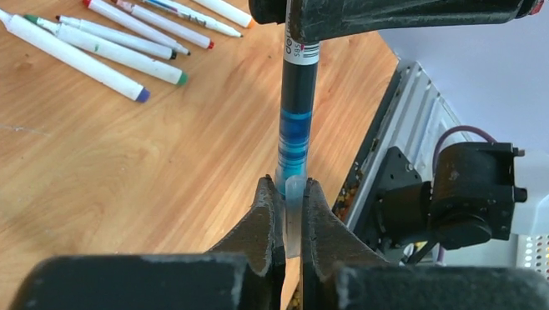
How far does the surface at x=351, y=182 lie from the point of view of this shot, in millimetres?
Maybe 413 millimetres.
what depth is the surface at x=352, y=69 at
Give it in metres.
Close to 0.470 metres.
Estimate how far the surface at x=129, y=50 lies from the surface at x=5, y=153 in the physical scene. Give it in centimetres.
My estimate is 10.7 centimetres.
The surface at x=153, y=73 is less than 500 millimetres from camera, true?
yes
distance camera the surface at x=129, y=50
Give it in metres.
I'd estimate 0.274 metres.
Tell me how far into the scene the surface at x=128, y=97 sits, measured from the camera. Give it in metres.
I'd say 0.270 metres.
